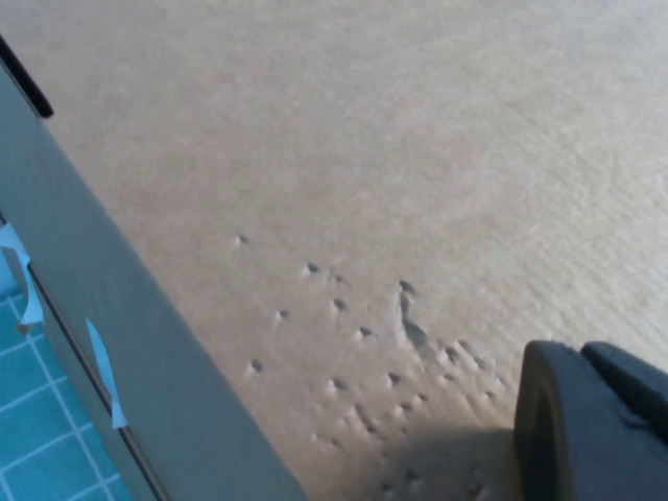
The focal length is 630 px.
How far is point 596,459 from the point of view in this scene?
7.8 centimetres

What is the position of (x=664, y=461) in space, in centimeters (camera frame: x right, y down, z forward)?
(4.1, 2.5, 7.7)

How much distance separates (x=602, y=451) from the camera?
0.262 ft

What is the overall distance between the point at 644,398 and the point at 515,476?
0.093 feet

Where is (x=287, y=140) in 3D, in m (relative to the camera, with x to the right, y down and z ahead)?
(-0.009, -0.028, 0.147)

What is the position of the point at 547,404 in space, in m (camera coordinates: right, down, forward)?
(0.033, 0.022, 0.097)

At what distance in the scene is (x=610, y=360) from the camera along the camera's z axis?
0.106m

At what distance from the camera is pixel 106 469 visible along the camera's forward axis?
38.5 centimetres

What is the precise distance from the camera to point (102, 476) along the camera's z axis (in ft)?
1.254

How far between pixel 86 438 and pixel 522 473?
342 millimetres

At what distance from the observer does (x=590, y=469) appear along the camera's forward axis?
7.6 cm

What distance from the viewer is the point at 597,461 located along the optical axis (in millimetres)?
77

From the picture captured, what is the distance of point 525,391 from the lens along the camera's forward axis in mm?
113

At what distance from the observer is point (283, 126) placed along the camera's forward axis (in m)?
0.149
